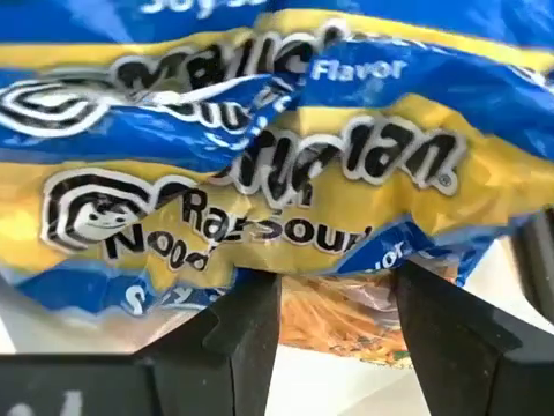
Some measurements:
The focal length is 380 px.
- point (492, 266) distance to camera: 0.181 meters
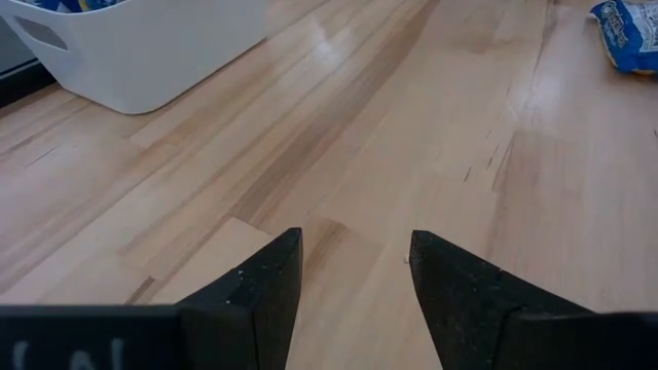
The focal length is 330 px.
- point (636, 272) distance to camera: 0.167 meters
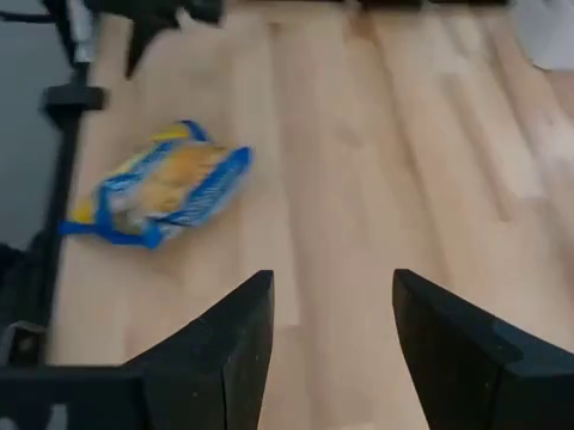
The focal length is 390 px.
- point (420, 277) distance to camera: 0.098 meters
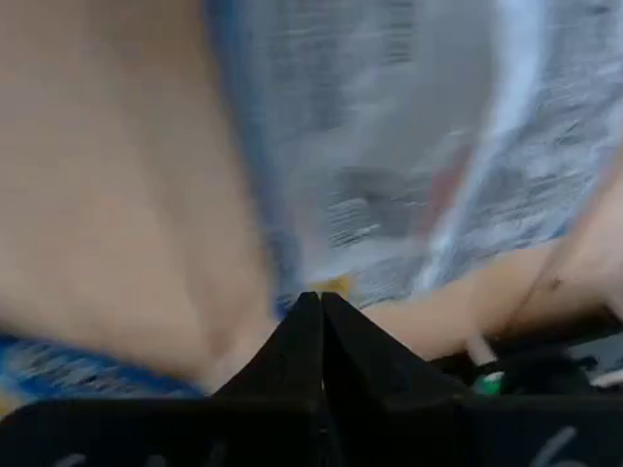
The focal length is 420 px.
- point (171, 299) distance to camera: 0.155 meters
